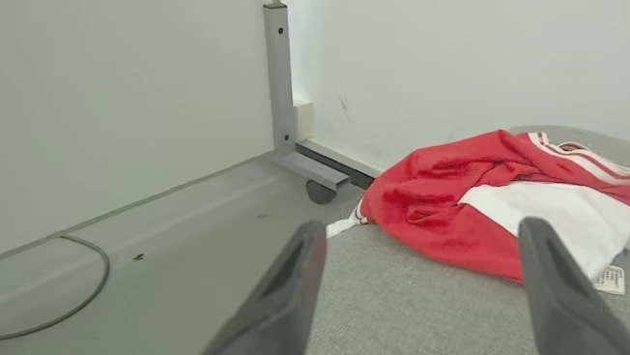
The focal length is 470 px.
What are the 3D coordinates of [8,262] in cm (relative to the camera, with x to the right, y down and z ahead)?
(-48.6, 14.0, 85.1)

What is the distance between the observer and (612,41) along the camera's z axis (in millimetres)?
609

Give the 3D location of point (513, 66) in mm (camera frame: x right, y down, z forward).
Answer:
(320, -183, 727)

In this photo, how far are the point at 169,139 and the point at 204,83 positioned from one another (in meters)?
0.117

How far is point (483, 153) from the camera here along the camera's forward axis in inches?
13.98

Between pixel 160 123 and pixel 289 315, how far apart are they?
33.42 inches

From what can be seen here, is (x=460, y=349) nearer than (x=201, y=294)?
Yes

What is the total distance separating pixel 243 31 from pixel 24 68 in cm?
35.3

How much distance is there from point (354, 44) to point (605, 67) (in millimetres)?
482

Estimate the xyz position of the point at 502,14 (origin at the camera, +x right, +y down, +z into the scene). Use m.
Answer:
(0.297, -0.261, 0.720)

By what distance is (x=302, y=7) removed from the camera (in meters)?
1.029

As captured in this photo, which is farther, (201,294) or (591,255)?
(201,294)

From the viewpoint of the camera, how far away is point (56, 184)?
2.635 ft

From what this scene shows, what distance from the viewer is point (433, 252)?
31.0 cm

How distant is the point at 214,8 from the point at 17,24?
0.291 m

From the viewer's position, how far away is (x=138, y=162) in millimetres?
880

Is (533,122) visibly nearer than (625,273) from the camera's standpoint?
No

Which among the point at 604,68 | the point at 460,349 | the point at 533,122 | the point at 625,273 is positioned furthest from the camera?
the point at 533,122

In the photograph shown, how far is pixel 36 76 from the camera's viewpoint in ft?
2.436

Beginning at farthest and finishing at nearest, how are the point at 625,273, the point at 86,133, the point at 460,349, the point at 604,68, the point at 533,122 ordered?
the point at 86,133 > the point at 533,122 > the point at 604,68 > the point at 625,273 > the point at 460,349

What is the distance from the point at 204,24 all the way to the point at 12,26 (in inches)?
10.90

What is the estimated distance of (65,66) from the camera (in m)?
0.763

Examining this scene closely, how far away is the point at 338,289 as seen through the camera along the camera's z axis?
31.1 cm
